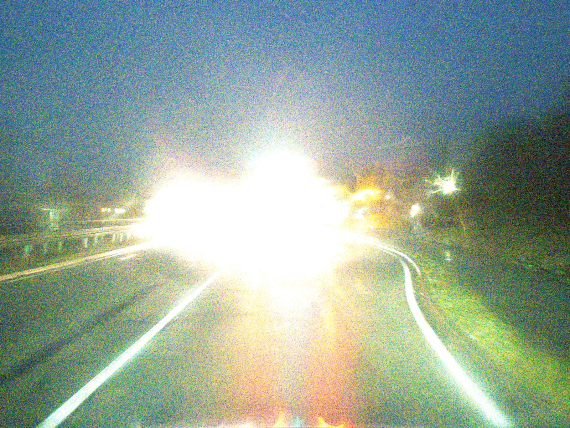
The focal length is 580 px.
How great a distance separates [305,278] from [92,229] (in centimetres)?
1147

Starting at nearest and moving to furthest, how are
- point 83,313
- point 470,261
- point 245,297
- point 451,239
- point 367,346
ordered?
point 367,346 < point 83,313 < point 245,297 < point 470,261 < point 451,239

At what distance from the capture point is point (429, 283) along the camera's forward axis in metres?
12.0

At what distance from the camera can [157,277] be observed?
45.9 ft

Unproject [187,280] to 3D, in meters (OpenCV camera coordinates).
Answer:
(-2.23, 1.45, 13.24)

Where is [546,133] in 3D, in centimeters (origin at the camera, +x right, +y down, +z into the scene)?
(1237, -360, 2691)

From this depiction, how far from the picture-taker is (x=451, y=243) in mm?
33687

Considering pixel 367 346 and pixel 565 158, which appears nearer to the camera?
pixel 367 346

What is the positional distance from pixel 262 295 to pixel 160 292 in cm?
194

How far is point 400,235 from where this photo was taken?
53.4m

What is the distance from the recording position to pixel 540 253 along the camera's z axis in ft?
69.8

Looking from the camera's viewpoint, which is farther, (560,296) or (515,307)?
(560,296)

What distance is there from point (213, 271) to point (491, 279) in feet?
22.7

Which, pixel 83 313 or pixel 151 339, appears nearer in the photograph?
pixel 151 339

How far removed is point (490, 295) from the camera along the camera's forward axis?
34.1 ft

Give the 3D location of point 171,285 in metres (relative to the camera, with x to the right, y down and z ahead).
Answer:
(-2.40, 1.43, 12.28)

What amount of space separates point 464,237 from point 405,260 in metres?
15.3

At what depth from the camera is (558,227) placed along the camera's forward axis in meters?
24.0

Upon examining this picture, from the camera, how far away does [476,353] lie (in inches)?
252

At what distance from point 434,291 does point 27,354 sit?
7.19m

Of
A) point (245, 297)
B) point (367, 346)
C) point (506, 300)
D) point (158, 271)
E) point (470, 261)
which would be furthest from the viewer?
point (470, 261)

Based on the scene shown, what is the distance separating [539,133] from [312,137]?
111 ft

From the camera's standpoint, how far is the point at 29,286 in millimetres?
11396
